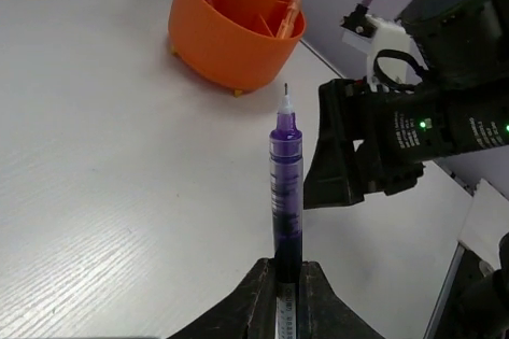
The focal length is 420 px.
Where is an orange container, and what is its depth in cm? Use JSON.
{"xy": [227, 41], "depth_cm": 44.5}
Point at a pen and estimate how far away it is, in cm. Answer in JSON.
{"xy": [286, 138], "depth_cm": 12.0}
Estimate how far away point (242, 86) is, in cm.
50.2
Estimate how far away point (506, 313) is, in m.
0.449
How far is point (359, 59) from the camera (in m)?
0.704
